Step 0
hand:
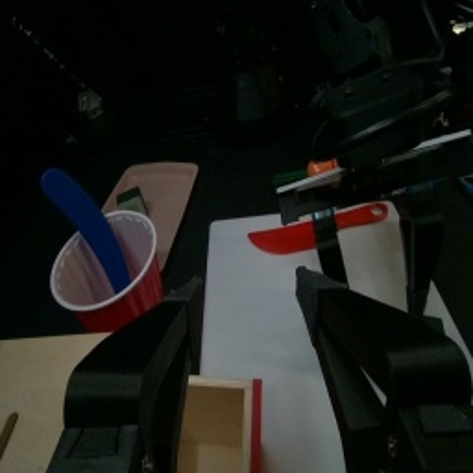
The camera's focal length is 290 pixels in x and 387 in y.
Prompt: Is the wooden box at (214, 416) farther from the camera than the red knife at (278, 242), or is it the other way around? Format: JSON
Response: {"estimate": "red knife"}

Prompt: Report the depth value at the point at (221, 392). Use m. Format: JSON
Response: {"estimate_m": 0.186}

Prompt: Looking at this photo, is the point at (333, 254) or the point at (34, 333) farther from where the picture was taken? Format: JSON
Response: {"estimate": "point at (34, 333)"}

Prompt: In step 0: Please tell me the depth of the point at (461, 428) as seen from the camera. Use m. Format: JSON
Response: {"estimate_m": 0.068}

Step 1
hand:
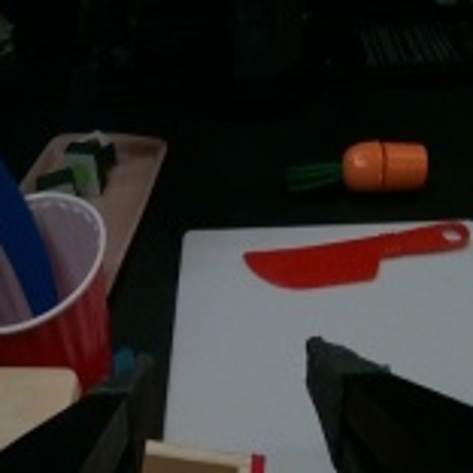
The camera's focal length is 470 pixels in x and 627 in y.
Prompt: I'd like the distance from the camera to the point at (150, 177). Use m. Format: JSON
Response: {"estimate_m": 0.477}

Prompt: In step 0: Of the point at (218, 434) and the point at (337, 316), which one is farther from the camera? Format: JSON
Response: {"estimate": "point at (218, 434)"}

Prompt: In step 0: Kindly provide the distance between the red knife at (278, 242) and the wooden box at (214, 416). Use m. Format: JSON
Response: {"estimate_m": 0.197}

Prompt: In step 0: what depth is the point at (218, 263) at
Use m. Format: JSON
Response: {"estimate_m": 0.360}

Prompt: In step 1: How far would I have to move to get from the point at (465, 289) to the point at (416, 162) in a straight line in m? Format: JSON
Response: {"estimate_m": 0.101}

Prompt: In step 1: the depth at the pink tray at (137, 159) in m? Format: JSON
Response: {"estimate_m": 0.501}

